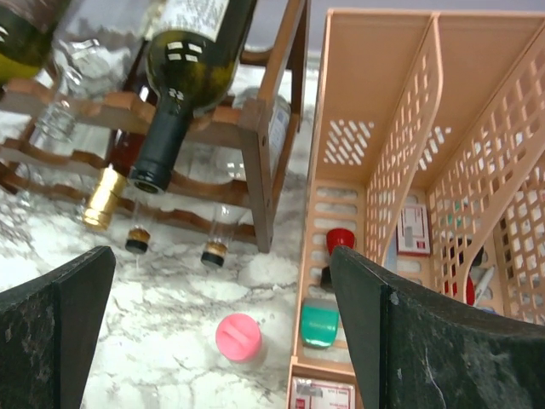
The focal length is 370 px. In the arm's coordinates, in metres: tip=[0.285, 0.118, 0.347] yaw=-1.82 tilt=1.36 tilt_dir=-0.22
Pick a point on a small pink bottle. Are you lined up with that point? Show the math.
Small pink bottle: pixel (240, 342)
Going straight down, the gripper lands at: (256, 336)
Error right in the image ~ -0.015 m
Error up in the image ~ -0.006 m
Image right, in the arm's axes = (cos(yaw), sin(yaw)) = (cos(-1.82), sin(-1.82)) = (-0.247, -0.969)
Image up, in the arm's axes = (-sin(yaw), cos(yaw)) = (0.969, -0.247)
Move = error right * image right + error up * image up = -0.015 * (-0.247, -0.969) + (-0.006) * (0.969, -0.247) = (-0.002, 0.016) m
Goal = tip + move = (0.285, 0.118) + (-0.002, 0.016) = (0.283, 0.134) m
Distance to move = sqrt((-0.002)**2 + 0.016**2) = 0.016 m
Lined up (within 0.02 m)? 0.016 < 0.02, so yes
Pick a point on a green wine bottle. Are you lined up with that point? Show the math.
Green wine bottle: pixel (197, 42)
Going straight down, the gripper lands at: (256, 336)
Error right in the image ~ -0.028 m
Error up in the image ~ 0.184 m
Image right, in the arm's axes = (cos(yaw), sin(yaw)) = (cos(-1.82), sin(-1.82)) = (-0.247, -0.969)
Image up, in the arm's axes = (-sin(yaw), cos(yaw)) = (0.969, -0.247)
Move = error right * image right + error up * image up = -0.028 * (-0.247, -0.969) + 0.184 * (0.969, -0.247) = (0.185, -0.018) m
Goal = tip + move = (0.285, 0.118) + (0.185, -0.018) = (0.470, 0.100) m
Distance to move = sqrt(0.185**2 + (-0.018)**2) = 0.186 m
Lined up (within 0.02 m)? 0.186 >= 0.02, so no
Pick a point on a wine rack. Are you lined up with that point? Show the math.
Wine rack: pixel (232, 128)
Going straight down, the gripper lands at: (256, 336)
Error right in the image ~ -0.006 m
Error up in the image ~ 0.129 m
Image right, in the arm's axes = (cos(yaw), sin(yaw)) = (cos(-1.82), sin(-1.82)) = (-0.247, -0.969)
Image up, in the arm's axes = (-sin(yaw), cos(yaw)) = (0.969, -0.247)
Move = error right * image right + error up * image up = -0.006 * (-0.247, -0.969) + 0.129 * (0.969, -0.247) = (0.126, -0.026) m
Goal = tip + move = (0.285, 0.118) + (0.126, -0.026) = (0.411, 0.092) m
Distance to move = sqrt(0.126**2 + (-0.026)**2) = 0.129 m
Lined up (within 0.02 m)? 0.129 >= 0.02, so no
